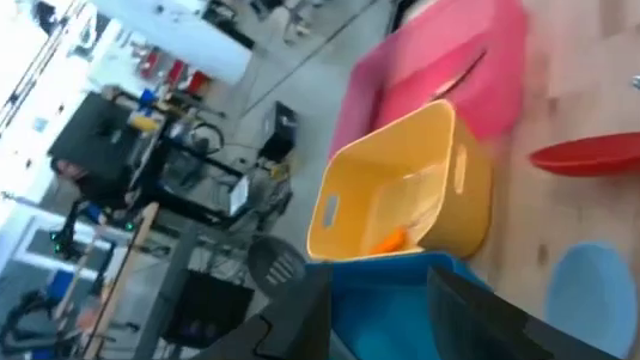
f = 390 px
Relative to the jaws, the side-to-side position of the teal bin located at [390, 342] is four centimetres right.
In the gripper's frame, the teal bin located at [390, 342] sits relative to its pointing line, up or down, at twenty-one centimetres down.
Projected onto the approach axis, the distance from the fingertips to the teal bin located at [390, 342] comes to twenty-three centimetres.
